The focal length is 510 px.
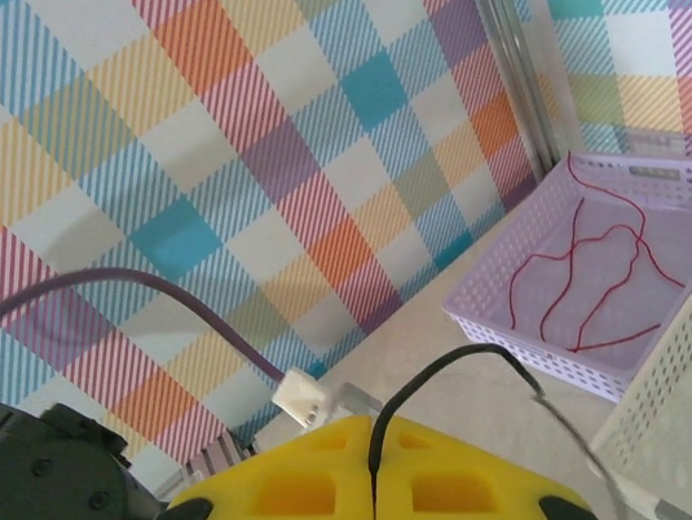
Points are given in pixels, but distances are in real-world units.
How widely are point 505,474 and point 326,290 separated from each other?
740mm

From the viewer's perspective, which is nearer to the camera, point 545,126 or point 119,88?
point 119,88

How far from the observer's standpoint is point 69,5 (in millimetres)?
541

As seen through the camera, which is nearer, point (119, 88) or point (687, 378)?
point (687, 378)

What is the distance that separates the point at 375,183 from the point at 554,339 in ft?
1.131

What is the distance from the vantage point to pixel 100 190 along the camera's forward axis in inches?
24.08

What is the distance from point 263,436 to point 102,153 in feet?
1.470

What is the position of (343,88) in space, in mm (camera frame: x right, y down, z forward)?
(-3, -242, 712)

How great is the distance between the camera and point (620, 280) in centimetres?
64.1

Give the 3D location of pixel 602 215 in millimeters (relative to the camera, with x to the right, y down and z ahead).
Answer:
(382, -67, 738)

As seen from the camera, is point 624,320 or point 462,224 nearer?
point 624,320

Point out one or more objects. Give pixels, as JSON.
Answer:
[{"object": "black cable", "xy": [471, 349]}]

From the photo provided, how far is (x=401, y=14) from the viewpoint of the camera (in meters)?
0.717

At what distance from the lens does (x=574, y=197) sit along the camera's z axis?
777 mm

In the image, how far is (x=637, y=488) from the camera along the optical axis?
1.287ft

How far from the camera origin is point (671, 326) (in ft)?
1.553

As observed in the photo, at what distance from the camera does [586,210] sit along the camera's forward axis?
2.500 ft

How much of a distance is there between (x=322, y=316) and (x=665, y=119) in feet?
1.888
